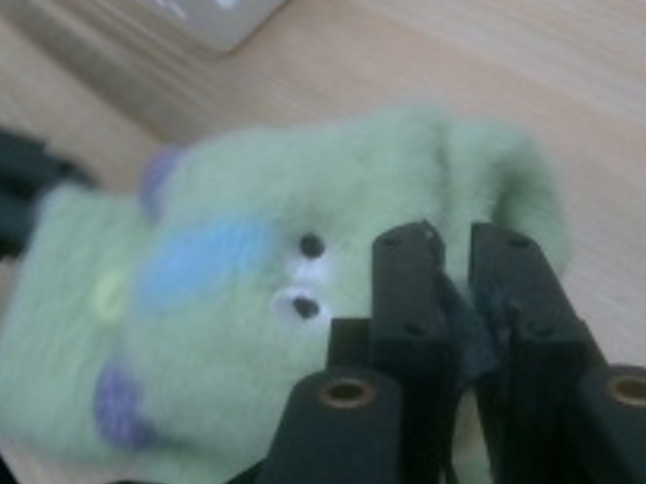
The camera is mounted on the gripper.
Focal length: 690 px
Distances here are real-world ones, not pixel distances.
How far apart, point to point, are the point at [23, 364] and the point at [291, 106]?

I get 13.4 centimetres.

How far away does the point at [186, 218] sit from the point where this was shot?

Maybe 11.8 centimetres.

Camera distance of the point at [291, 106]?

Somewhere near 24.1 centimetres.

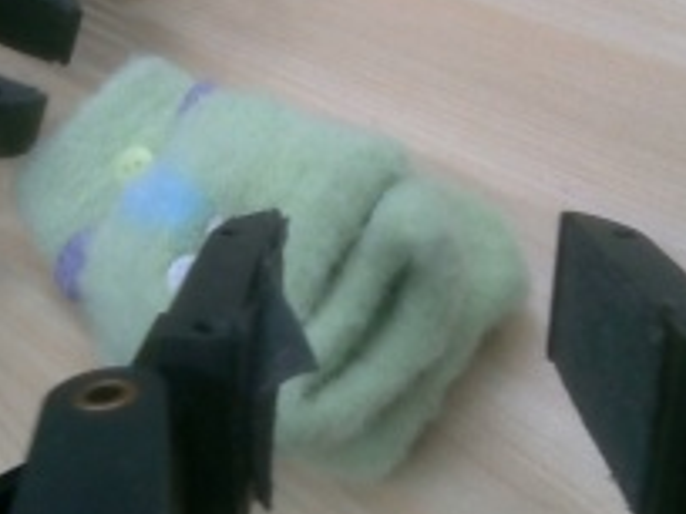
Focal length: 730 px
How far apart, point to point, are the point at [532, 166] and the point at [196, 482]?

I get 14.0 centimetres.

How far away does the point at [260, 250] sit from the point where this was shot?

Maybe 8.9 centimetres.

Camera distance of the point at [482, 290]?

Somewhere near 15.6 centimetres.

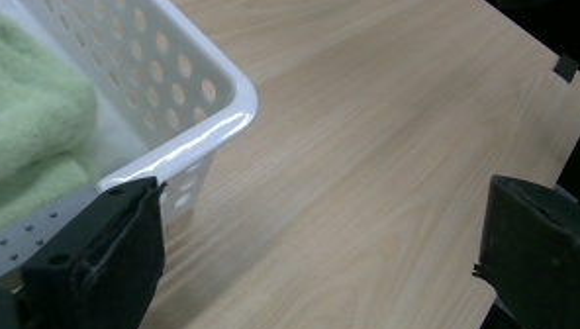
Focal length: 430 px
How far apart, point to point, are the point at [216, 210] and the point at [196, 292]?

I get 4.3 centimetres.

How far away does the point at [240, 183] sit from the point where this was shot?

Maybe 22.7 centimetres.

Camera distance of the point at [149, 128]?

Somewhere near 20.6 centimetres.

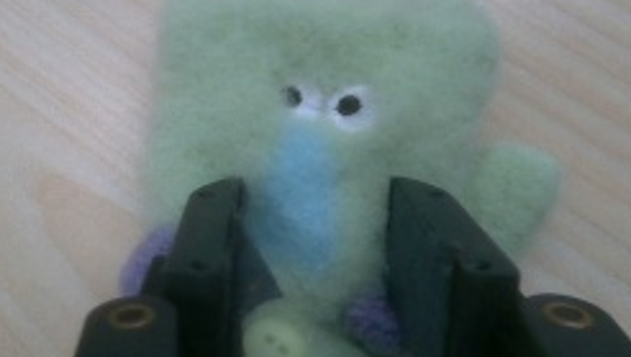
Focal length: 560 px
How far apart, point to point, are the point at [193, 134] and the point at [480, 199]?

I get 5.6 centimetres.

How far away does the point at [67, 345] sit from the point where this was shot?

Maybe 10.8 centimetres.

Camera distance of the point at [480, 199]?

Somewhere near 10.7 centimetres.

